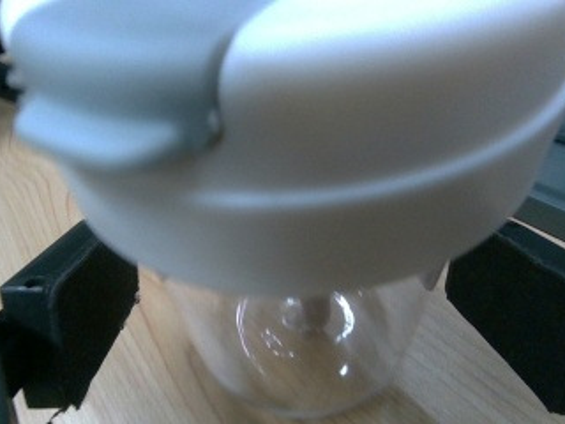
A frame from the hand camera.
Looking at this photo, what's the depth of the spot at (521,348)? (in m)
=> 0.074 metres.
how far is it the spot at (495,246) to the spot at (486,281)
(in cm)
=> 0.8 centimetres.
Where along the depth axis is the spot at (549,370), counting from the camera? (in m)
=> 0.069 metres.
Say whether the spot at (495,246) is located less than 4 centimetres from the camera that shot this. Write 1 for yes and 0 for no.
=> 0
